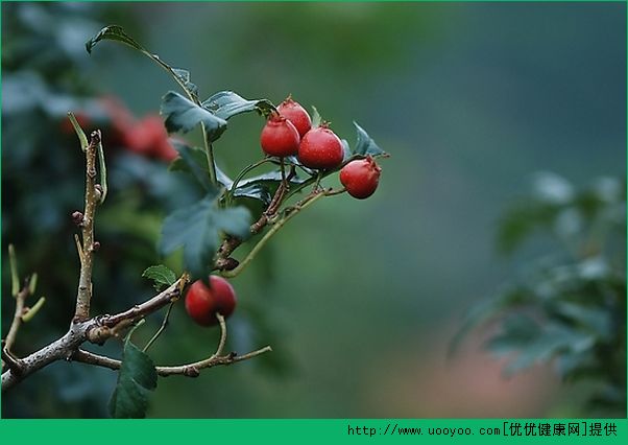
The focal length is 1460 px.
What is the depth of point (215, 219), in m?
0.39
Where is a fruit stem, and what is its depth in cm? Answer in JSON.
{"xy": [272, 232], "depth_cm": 42.7}
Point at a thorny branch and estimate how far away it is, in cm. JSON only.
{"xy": [180, 368], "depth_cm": 42.3}
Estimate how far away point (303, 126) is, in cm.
44.4
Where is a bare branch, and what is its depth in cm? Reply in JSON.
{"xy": [89, 232], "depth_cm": 42.0}
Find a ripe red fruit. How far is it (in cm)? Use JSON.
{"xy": [210, 300], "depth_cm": 43.9}
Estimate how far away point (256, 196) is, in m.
0.45
